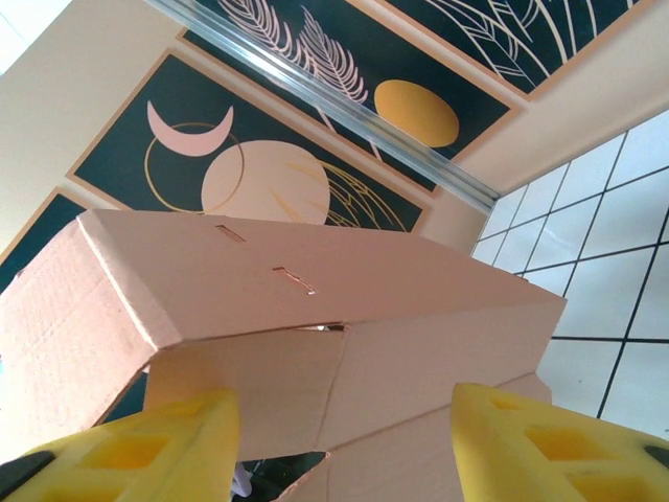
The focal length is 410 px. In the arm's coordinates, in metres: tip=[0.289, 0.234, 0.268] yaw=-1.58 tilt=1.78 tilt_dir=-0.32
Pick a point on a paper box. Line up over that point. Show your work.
Paper box: at (214, 300)
Going straight down, the gripper lands at: (343, 407)
Offset right in the picture ≈ 0.003 m
Offset up in the picture ≈ 0.007 m
Picture right, in the arm's axes = (cos(yaw), sin(yaw)) = (cos(-1.58), sin(-1.58)) = (-0.009, -1.000)
Picture up, in the arm's axes = (-sin(yaw), cos(yaw)) = (1.000, -0.009)
Move = offset right × picture right + offset up × picture up = 0.003 × (-0.009, -1.000) + 0.007 × (1.000, -0.009) = (0.007, -0.003) m
New position = tip + move = (0.289, 0.234) + (0.007, -0.003) = (0.296, 0.231) m
Distance to move = √(0.007² + (-0.003)²) = 0.008 m
Lined up already (within 0.02 m)? 0.008 < 0.02, so yes
